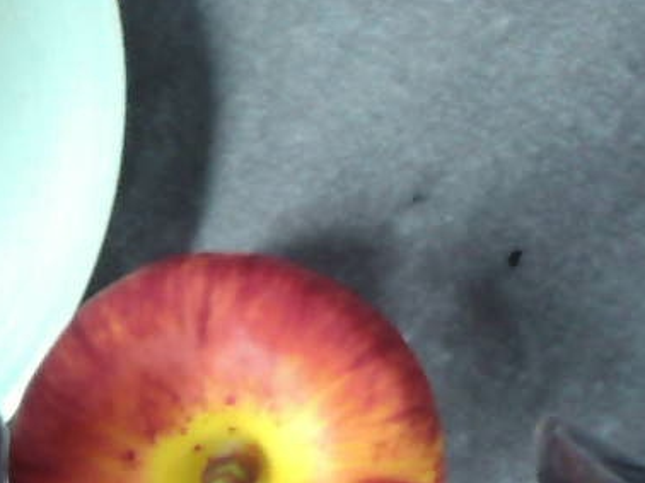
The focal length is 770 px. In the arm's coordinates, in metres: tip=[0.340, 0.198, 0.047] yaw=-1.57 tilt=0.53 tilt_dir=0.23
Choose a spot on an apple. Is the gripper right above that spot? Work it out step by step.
Apple: pixel (226, 456)
Where the gripper would land: (275, 439)
Error right in the image ~ -0.004 m
Error up in the image ~ -0.001 m
Image right, in the arm's axes = (cos(yaw), sin(yaw)) = (cos(-1.57), sin(-1.57)) = (0.001, -1.000)
Image up, in the arm's axes = (-sin(yaw), cos(yaw)) = (1.000, 0.001)
Move = error right * image right + error up * image up = -0.004 * (0.001, -1.000) + (-0.001) * (1.000, 0.001) = (-0.001, 0.004) m
Target = tip + move = (0.340, 0.198) + (-0.001, 0.004) = (0.339, 0.202) m
Distance to move = sqrt((-0.001)**2 + 0.004**2) = 0.004 m
Lined up (within 0.02 m)? 0.004 < 0.02, so yes
